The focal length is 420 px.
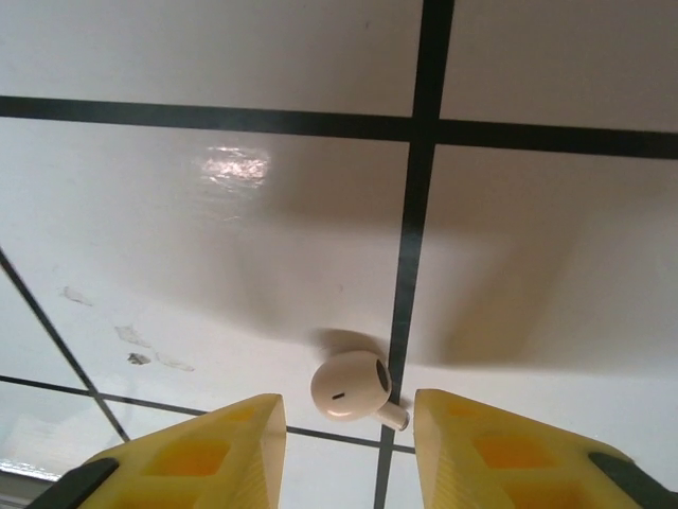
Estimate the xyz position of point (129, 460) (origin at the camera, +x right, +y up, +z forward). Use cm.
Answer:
(-3.2, -3.1, 6.3)

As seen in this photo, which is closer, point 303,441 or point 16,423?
point 303,441

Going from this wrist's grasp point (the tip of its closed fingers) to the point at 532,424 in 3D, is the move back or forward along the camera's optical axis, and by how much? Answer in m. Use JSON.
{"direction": "back", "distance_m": 0.022}

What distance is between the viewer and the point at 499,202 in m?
0.07

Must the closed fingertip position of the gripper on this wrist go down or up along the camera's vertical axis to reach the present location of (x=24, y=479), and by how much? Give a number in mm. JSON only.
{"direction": "down", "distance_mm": 85}

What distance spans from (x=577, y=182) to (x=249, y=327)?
0.08 m

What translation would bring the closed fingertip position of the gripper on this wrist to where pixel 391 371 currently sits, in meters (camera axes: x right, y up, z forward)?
(0.011, 0.006, 0.011)

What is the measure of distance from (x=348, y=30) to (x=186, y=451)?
71 millimetres

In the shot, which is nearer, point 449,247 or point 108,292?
point 449,247

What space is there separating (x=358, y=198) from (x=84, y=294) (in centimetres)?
7.9

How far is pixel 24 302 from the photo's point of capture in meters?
0.12

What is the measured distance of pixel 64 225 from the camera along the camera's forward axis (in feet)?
0.30

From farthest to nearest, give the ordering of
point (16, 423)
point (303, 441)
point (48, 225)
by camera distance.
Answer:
point (16, 423), point (303, 441), point (48, 225)

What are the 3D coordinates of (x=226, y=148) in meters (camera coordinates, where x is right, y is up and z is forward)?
(-0.019, 0.019, 0.072)

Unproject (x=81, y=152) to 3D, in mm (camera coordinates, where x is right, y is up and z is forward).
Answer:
(-49, 20, 78)

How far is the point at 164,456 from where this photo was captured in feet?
0.22

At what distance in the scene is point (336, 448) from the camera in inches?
5.34

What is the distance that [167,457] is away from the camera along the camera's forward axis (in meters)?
0.07

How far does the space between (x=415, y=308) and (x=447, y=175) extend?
3.2 cm

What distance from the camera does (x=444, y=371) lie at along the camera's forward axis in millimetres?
100

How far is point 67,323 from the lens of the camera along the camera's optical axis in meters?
0.12

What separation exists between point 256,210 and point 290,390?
2.37 inches

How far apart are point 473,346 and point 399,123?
0.175ft

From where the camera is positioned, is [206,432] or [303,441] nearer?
[206,432]

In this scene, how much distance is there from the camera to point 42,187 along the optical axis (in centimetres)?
8.6

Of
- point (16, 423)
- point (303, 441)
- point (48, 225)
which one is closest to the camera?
point (48, 225)

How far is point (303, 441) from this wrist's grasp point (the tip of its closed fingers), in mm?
52
